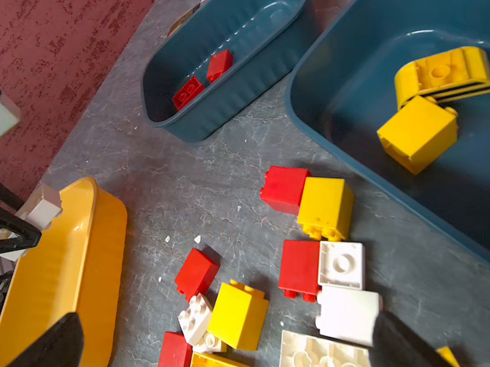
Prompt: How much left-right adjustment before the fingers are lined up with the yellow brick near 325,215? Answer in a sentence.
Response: The side-to-side move that centers the gripper on the yellow brick near 325,215 is 8.3 centimetres to the right.

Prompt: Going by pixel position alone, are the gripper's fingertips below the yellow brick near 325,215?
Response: Yes.

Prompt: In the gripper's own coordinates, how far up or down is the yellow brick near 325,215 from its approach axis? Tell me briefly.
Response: It's 5.0 centimetres down in the gripper's frame.

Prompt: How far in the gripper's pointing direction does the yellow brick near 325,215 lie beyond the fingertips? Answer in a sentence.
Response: For the fingertips to be even with the yellow brick near 325,215, the arm must advance 12.5 centimetres.

